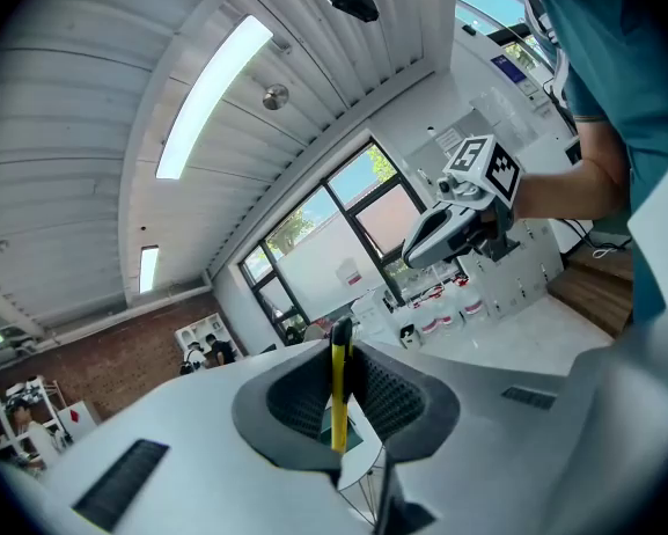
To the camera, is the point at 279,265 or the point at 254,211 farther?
the point at 279,265

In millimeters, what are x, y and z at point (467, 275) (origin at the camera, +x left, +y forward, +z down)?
(-1751, 1948, 124)

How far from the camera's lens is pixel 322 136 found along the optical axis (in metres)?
2.235

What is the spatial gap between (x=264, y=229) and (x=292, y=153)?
5.470ft

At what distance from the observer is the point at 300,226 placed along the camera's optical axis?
131.36 inches

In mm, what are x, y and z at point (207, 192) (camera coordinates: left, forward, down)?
(1785, 2025, -1016)

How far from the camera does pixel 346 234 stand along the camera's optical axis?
2.987 m

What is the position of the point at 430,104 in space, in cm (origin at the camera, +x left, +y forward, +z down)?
(-135.9, 167.2, -231.7)

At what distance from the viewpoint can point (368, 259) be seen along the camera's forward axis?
9.608 feet

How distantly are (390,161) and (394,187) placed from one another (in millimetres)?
411

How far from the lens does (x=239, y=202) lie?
105.78 inches

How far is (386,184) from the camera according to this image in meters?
2.499

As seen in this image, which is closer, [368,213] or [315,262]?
[368,213]

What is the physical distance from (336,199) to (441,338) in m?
2.686

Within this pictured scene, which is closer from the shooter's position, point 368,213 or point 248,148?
point 248,148

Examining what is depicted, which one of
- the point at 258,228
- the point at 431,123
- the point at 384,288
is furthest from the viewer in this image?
the point at 258,228

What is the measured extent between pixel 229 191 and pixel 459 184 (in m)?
2.962

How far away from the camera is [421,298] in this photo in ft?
7.512

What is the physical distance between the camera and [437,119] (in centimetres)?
171.5

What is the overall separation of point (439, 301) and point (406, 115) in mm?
2675

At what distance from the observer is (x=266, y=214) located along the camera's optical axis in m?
3.091

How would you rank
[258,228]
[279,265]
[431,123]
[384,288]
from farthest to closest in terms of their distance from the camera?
1. [279,265]
2. [258,228]
3. [384,288]
4. [431,123]

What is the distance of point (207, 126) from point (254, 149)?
718 mm
